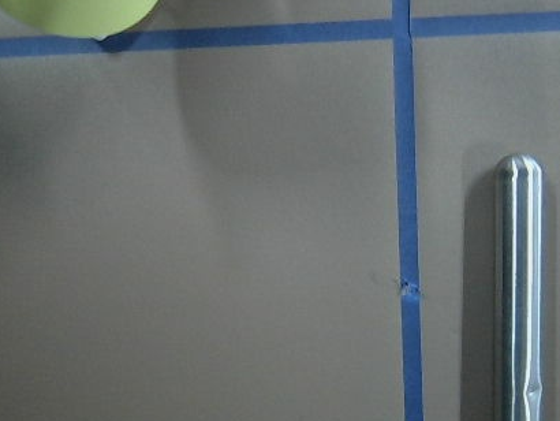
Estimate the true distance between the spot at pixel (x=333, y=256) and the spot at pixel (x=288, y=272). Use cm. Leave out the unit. 2.5
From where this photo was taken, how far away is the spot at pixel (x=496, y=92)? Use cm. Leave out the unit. 32.7
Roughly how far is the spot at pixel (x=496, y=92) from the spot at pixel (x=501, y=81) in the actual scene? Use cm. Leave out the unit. 0.6
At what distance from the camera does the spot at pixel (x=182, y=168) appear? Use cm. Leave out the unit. 33.3
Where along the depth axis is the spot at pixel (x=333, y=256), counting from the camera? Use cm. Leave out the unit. 33.3
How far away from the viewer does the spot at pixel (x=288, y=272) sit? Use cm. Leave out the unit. 33.4
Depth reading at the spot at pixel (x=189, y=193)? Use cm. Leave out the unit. 33.3
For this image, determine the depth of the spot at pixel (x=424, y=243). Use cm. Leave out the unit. 33.2
